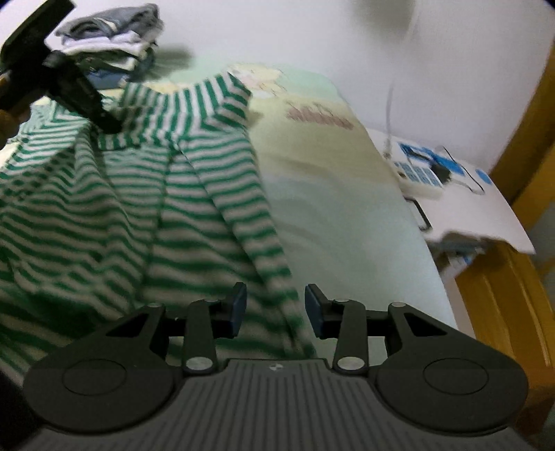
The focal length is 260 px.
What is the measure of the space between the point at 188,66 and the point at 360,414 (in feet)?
2.378

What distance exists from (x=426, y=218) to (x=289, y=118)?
0.368 meters

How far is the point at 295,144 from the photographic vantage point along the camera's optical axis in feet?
1.119

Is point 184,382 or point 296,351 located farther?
point 296,351

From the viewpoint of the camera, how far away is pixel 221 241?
20.6cm

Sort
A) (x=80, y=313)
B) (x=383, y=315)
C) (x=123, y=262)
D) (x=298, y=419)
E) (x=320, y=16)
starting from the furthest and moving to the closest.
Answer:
(x=320, y=16) → (x=123, y=262) → (x=80, y=313) → (x=383, y=315) → (x=298, y=419)

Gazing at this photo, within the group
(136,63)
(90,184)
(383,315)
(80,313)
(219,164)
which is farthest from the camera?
(136,63)

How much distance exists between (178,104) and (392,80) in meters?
0.682

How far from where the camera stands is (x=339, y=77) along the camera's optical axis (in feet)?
2.186

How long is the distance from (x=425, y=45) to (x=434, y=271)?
76.4 cm

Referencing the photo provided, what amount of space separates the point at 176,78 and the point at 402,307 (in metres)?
0.597

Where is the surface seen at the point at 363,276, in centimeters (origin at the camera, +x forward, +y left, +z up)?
(21.0, -7.4, -4.5)

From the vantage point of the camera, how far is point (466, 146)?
32.79 inches

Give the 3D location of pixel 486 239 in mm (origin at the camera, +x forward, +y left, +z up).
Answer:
(549, -594, -41)

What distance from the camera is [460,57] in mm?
570

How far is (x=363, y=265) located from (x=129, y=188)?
0.755 feet

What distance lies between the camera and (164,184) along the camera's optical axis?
23.8 centimetres

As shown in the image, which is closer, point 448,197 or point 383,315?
point 383,315

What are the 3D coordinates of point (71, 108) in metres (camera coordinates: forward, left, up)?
(0.172, 0.202, 0.115)

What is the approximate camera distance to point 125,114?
263mm

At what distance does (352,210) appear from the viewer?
0.878 ft

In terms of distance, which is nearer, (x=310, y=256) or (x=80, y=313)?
(x=80, y=313)

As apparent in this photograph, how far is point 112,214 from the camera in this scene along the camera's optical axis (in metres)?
0.178
